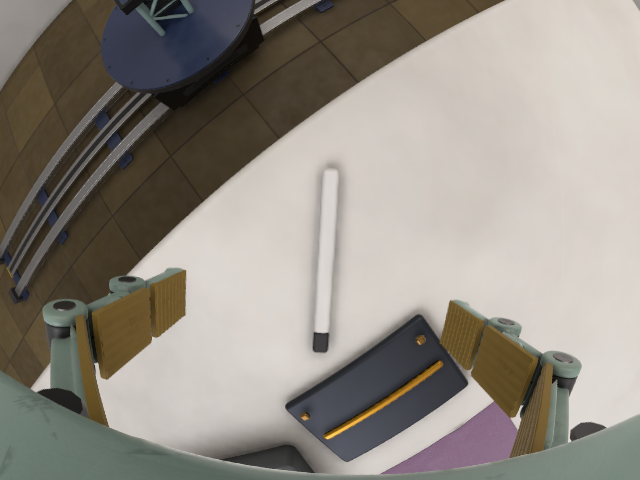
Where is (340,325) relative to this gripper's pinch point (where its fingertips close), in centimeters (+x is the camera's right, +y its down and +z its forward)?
(1.9, 2.6, 5.7)

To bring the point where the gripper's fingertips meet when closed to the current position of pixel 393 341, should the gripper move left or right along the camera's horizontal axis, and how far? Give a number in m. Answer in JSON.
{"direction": "right", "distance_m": 0.063}

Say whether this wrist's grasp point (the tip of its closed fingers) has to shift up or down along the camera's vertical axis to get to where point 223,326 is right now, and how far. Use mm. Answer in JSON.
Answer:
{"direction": "down", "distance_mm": 29}

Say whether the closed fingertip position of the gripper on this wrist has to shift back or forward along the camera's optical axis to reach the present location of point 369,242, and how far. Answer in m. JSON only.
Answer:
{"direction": "forward", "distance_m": 0.050}

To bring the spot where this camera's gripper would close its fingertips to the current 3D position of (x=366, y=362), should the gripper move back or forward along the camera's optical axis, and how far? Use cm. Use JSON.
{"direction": "forward", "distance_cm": 5.0}

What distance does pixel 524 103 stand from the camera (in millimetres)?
232

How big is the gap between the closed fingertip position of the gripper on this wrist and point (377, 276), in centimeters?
7.3

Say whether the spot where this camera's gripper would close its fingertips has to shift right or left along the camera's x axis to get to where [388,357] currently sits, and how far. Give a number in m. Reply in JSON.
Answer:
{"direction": "right", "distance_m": 0.060}

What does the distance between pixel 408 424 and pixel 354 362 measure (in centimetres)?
9.3

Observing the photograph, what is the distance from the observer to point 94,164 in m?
0.930

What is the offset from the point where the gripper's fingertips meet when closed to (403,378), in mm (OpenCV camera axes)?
(75, 76, 52)

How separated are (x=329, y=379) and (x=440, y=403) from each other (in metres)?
0.112

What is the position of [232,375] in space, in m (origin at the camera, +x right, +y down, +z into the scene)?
(-0.080, 0.124, 0.256)

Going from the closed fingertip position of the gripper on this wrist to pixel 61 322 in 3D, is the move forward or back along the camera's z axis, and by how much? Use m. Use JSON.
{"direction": "back", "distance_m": 0.109}

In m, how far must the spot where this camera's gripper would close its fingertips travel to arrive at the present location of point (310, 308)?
0.056

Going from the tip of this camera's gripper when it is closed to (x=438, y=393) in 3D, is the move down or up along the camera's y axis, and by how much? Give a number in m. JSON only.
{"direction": "down", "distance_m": 0.098}

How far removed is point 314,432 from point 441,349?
0.141 meters

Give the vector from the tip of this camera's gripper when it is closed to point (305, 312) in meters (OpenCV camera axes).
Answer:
(-0.010, 0.014, 0.055)

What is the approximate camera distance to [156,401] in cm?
26.0

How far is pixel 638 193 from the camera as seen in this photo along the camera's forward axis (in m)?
0.242
